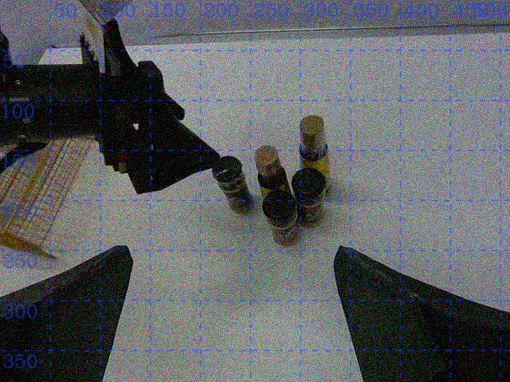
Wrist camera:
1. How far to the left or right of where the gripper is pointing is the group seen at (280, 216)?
right: 0.059 m
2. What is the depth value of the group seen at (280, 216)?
about 0.407 m
